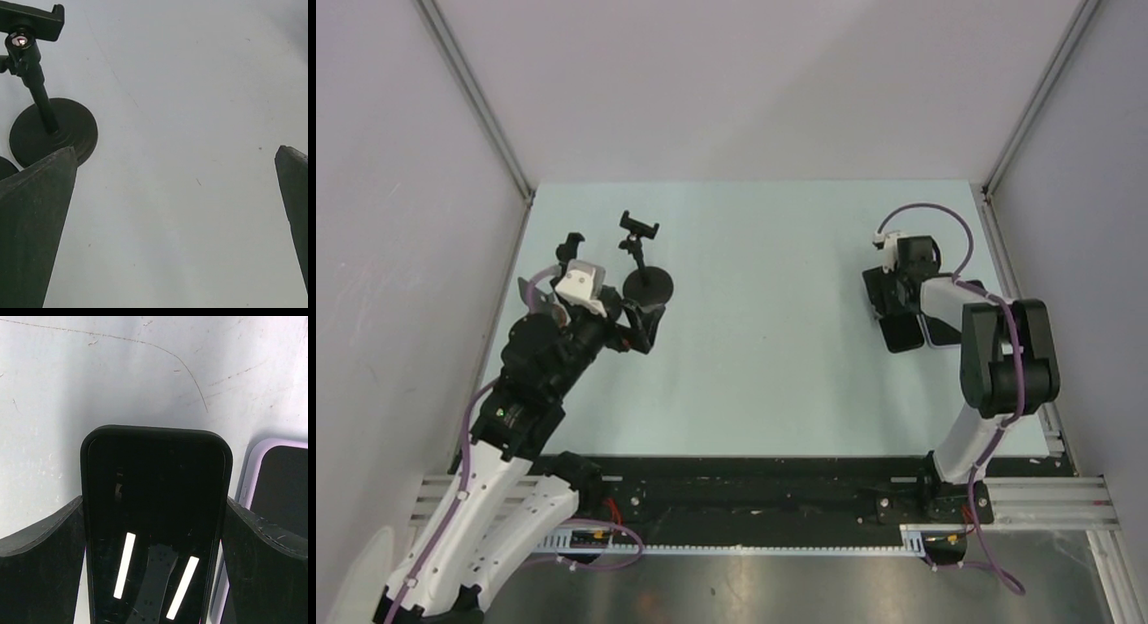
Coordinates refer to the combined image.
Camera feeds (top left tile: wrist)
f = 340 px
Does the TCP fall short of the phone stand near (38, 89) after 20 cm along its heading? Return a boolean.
false
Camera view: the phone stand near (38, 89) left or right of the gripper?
left
